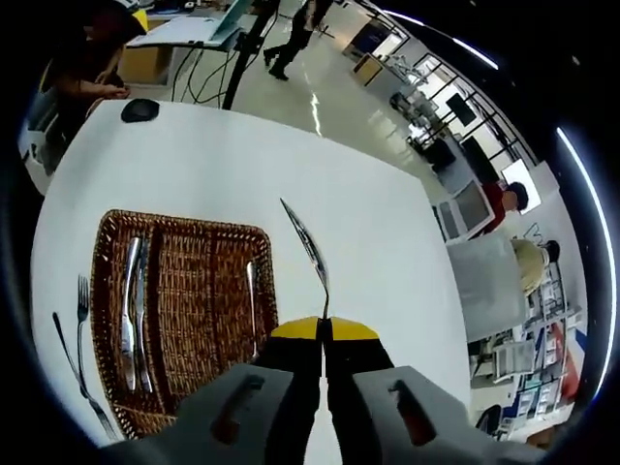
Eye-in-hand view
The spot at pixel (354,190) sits 521 millimetres from the camera.
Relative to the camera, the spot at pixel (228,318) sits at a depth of 239 millimetres.
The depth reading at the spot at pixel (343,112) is 2806 millimetres.
